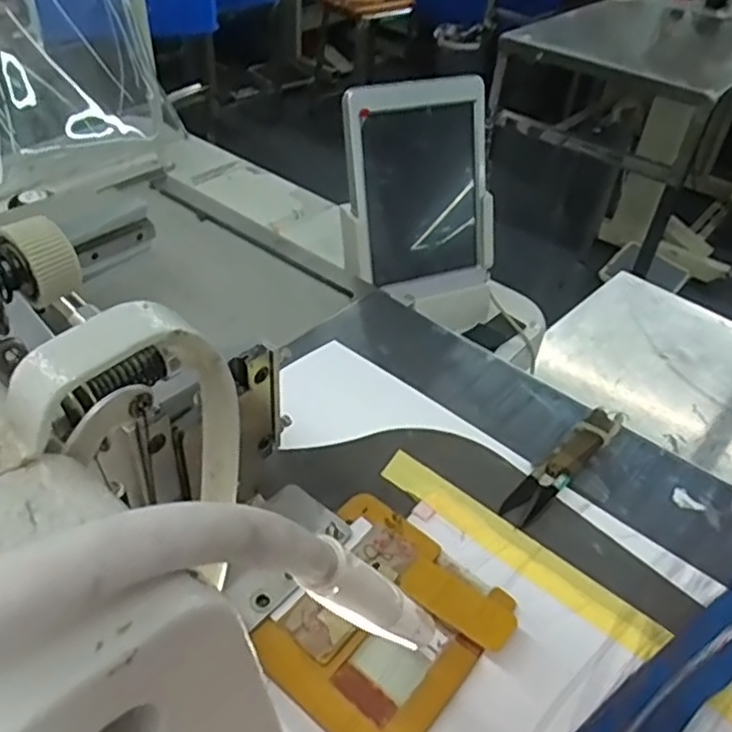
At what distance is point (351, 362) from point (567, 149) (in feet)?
5.55

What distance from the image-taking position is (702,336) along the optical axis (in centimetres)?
98.4

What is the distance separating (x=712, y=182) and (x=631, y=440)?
8.054 ft

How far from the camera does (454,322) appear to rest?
2.412 ft

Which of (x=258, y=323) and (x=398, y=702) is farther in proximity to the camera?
(x=258, y=323)

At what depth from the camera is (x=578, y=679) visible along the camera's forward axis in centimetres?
33.7

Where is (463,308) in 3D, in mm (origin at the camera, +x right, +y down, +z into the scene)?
(105, -62, 733)

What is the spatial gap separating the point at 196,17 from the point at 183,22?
0.03 m

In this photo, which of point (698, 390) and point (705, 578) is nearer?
point (705, 578)

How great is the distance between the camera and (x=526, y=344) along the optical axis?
2.379 ft

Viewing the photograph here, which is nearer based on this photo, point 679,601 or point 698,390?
point 679,601

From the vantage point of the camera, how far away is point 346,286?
1.945 feet

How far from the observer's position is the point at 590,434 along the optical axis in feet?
1.46

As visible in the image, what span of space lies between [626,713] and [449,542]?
12.0cm

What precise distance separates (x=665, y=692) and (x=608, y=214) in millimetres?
2173

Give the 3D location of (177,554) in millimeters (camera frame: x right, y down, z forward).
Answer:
(-23, 23, 83)

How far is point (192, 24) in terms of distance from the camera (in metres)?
1.40

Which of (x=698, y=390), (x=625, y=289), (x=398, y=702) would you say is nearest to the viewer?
(x=398, y=702)

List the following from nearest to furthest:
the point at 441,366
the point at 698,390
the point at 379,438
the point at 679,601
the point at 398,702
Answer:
the point at 398,702, the point at 679,601, the point at 379,438, the point at 441,366, the point at 698,390

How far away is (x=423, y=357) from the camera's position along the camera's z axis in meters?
0.51

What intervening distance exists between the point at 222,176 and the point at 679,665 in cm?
83.6

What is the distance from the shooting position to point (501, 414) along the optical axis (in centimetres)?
47.5

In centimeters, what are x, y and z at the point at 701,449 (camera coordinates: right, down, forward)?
(41.6, 10.3, 84.1)
